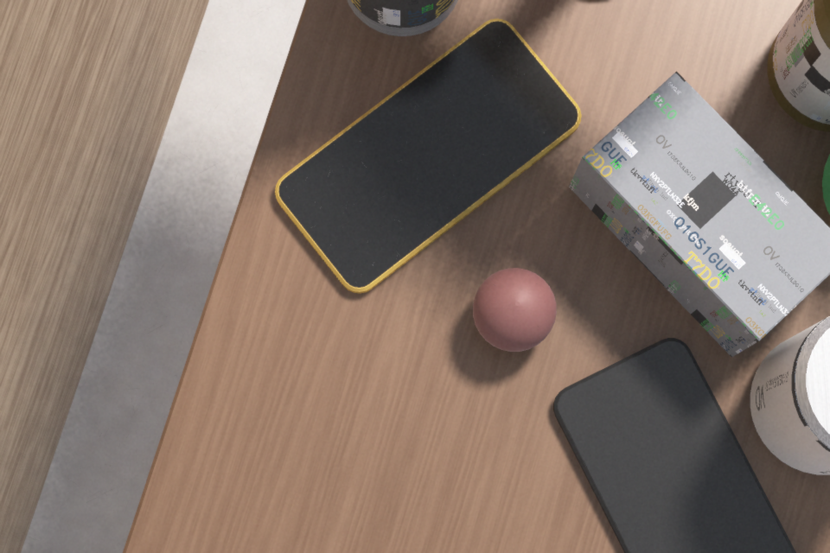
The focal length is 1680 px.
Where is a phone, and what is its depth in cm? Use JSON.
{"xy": [427, 155], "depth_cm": 88.7}
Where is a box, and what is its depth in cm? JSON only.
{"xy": [705, 215], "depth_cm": 82.0}
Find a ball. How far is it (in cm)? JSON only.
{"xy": [514, 309], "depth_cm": 84.0}
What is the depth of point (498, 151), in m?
0.888
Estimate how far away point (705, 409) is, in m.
0.867
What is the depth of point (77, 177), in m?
1.507
